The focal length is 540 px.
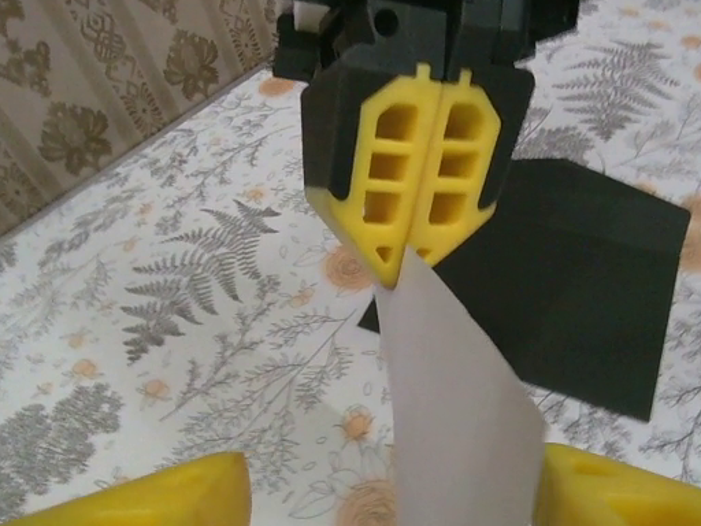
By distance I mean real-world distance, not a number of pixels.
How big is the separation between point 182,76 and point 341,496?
466 millimetres

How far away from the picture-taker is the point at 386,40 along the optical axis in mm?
125

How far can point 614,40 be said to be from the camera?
1.675 ft

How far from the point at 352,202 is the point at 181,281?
288 mm

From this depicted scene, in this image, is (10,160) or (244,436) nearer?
(244,436)

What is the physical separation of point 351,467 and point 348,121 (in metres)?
0.21

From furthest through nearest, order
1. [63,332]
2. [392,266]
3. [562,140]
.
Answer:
1. [562,140]
2. [63,332]
3. [392,266]

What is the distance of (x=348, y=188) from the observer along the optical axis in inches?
5.44

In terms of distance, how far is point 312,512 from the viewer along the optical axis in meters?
0.27

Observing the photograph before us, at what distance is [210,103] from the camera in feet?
1.88

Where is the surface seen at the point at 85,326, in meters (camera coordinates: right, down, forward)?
(-0.188, 0.045, 0.385)

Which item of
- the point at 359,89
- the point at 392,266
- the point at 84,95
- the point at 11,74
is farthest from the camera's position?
the point at 84,95

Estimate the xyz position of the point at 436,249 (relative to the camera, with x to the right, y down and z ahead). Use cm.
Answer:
(2.5, -0.4, 15.3)

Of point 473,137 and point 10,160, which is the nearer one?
point 473,137

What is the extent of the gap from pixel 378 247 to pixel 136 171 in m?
0.41

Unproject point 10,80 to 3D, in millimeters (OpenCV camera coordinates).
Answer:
(-284, -152, 459)

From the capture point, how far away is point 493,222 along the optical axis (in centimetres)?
38.0

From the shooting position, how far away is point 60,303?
40.5 centimetres

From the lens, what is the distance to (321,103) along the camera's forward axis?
5.65 inches

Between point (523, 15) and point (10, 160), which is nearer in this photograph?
point (523, 15)

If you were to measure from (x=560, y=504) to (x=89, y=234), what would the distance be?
0.45m

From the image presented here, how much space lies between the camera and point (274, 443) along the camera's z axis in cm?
30.1

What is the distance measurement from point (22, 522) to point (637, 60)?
0.56m
